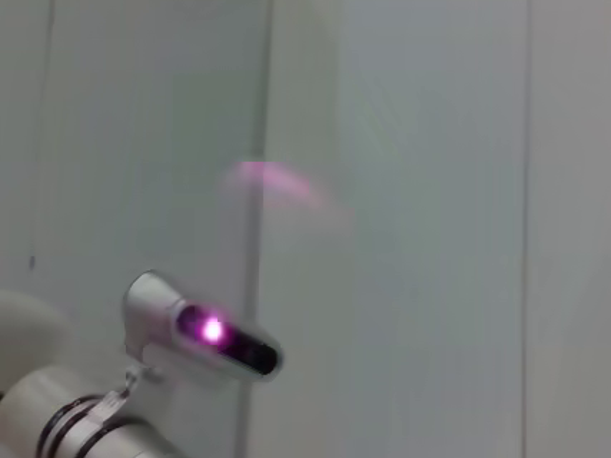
- Need depth of the point at column 294, row 398 from the camera. Give it in cm. Number only.
= 113.1
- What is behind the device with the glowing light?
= Tall, pale panels are behind the device.
- Report the depth value at the tall pale cabinet door at column 150, row 102. Give it in cm. Number only.
= 128.1
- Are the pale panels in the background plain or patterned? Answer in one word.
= Plain
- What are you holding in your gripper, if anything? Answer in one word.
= Nothing
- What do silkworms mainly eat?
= Silkworms mainly eat mulberry leaves.
